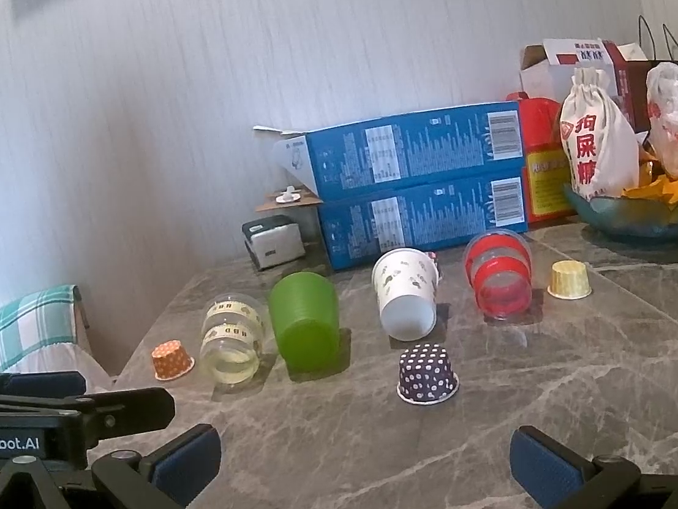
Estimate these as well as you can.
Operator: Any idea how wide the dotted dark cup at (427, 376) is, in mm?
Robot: ~43 millimetres.
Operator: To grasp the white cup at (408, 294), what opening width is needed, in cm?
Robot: ~5.6 centimetres.
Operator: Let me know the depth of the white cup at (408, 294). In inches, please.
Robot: ~15.7 inches.
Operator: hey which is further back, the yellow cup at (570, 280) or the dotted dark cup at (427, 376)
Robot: The yellow cup.
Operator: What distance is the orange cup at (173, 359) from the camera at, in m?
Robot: ~0.447 metres.
